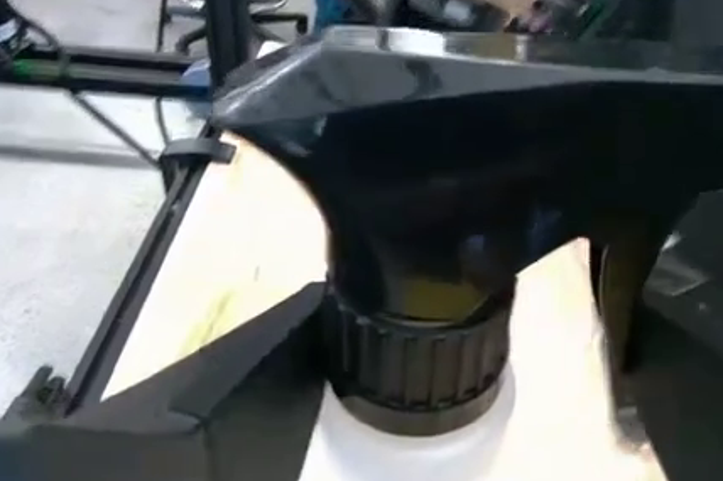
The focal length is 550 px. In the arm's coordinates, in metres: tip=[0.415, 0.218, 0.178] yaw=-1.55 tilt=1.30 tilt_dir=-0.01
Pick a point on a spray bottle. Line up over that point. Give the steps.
Spray bottle: at (416, 351)
Spot straight below the gripper: below the image
Error right in the image ≈ -0.013 m
Error up in the image ≈ -0.022 m (measured in the arm's xy plane; from this camera angle, the point appears above the landing spot)
Image right, in the arm's axes = (cos(yaw), sin(yaw)) = (cos(-1.55), sin(-1.55)) = (0.021, -1.000)
Image up, in the arm's axes = (-sin(yaw), cos(yaw)) = (1.000, 0.021)
Move = error right × image right + error up × image up = -0.013 × (0.021, -1.000) + (-0.022) × (1.000, 0.021) = (-0.022, 0.013) m
New position = tip + move = (0.415, 0.218) + (-0.022, 0.013) = (0.393, 0.231) m
Distance to move = √((-0.022)² + 0.013²) = 0.026 m
Lined up already (within 0.02 m)? 0.026 ≥ 0.02, so no
